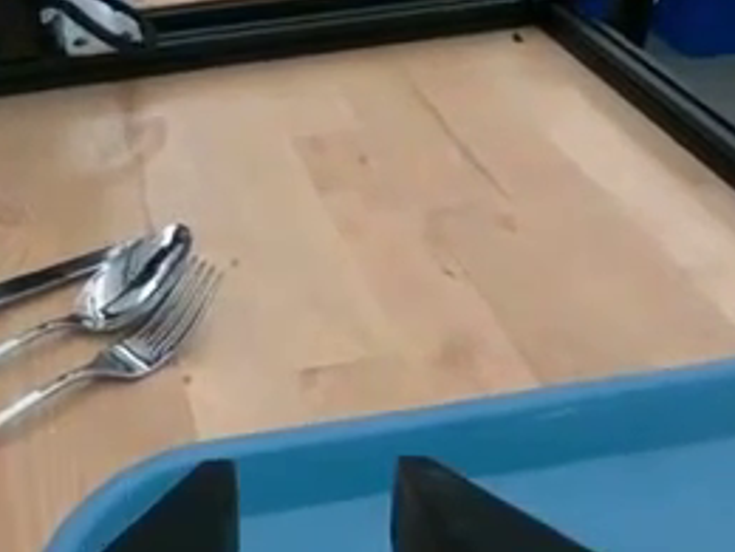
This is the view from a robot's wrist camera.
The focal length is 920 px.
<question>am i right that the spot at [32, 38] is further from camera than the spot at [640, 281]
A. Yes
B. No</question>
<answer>A</answer>
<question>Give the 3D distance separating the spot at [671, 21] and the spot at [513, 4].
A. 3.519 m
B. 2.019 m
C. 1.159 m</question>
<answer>B</answer>
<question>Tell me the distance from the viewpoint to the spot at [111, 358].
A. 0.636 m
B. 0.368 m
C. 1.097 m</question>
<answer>B</answer>
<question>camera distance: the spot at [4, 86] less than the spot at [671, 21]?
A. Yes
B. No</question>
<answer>A</answer>
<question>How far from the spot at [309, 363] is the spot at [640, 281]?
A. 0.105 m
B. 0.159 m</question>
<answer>B</answer>
